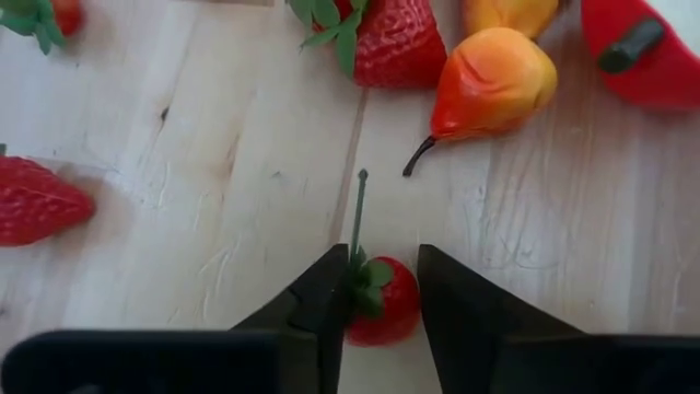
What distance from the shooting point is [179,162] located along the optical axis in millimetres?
131

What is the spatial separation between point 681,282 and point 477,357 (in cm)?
7.9

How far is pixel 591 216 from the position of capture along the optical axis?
107 mm

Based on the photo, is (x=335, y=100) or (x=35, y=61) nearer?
(x=335, y=100)

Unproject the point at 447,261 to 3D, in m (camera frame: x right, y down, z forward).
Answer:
(0.025, 0.016, 0.091)

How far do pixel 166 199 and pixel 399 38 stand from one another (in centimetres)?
9.7

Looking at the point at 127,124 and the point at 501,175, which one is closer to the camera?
the point at 501,175

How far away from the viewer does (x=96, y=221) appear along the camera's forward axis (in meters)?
0.132

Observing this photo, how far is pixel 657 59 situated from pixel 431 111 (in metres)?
0.058

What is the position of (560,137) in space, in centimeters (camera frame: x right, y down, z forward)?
(6.6, -2.0, 11.2)

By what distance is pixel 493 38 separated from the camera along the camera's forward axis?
0.093 metres

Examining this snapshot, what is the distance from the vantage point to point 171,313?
0.122m

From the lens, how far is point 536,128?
113mm

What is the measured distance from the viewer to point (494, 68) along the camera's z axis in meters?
0.092

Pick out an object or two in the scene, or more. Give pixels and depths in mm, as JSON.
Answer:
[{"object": "small red fruit", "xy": [382, 310], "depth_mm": 96}, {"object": "thin green stem", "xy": [358, 213], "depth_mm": 118}]

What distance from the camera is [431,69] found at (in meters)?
0.108

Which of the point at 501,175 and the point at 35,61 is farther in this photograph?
the point at 35,61

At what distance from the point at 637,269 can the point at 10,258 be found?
0.711 ft
